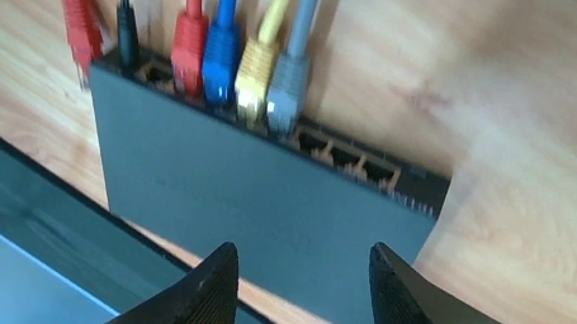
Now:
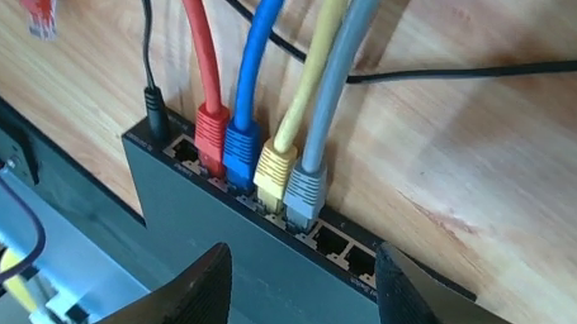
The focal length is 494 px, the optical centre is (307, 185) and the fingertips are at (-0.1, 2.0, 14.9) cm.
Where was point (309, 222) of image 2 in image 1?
[291, 122]
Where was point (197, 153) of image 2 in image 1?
[171, 72]
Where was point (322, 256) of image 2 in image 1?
[306, 154]
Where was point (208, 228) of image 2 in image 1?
[181, 156]
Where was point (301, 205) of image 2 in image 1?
[284, 102]
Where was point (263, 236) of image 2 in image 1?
[244, 144]
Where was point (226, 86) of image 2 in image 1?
out of view
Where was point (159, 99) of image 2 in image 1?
[131, 18]
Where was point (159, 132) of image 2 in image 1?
[129, 55]
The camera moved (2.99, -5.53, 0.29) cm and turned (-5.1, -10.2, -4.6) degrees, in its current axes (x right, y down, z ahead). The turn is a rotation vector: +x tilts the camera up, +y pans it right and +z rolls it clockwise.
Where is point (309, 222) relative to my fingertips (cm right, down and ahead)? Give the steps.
Match in image 1: (291, 122)
Lens distortion: small
With the camera's turn undone = (291, 122) rotated by (5.1, 10.2, 4.6) degrees = (387, 78)
Parallax in y = 78 - 222 = -144 px
Pixels from centre = 78 - 185 = -107 px
Depth = (focal length * move down - pixels from centre * move ahead) / parallax = (494 * (-5.53) - (-107) * 0.29) / (-144) = (-2731.82 - (-31.03)) / (-144) = -2700.79 / (-144) = 18.8 cm
Right of the camera = (x - centre x) * depth / focal length = (309 - 307) * 18.8 / 494 = 0.1 cm
Down from the camera = (y - centre y) * depth / focal length = (222 - 185) * 18.8 / 494 = 1.4 cm
From the fingertips = (right, down, depth) - fingertips = (0.1, 1.4, 18.8) - (-0.1, 2.0, 14.9) = (0.2, -0.6, 3.9) cm
If I closed now, would that point be between the fingertips? no
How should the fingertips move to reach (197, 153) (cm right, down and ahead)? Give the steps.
Match in image 1: (171, 72)
Lens distortion: small
With the camera's turn undone = (171, 72) rotated by (5.1, 10.2, 4.6) degrees = (271, 22)
Parallax in y = 22 - 153 = -131 px
Pixels from centre = 22 - 185 = -163 px
Depth = (focal length * move down - pixels from centre * move ahead) / parallax = (494 * (-5.53) - (-163) * 0.29) / (-131) = (-2731.82 - (-47.27)) / (-131) = -2684.55 / (-131) = 20.5 cm
Right of the camera = (x - centre x) * depth / focal length = (197 - 307) * 20.5 / 494 = -4.6 cm
Down from the camera = (y - centre y) * depth / focal length = (153 - 185) * 20.5 / 494 = -1.3 cm
From the fingertips = (right, down, depth) - fingertips = (-4.6, -1.3, 20.5) - (-0.1, 2.0, 14.9) = (-4.5, -3.3, 5.6) cm
If I closed now, would that point be between the fingertips? no
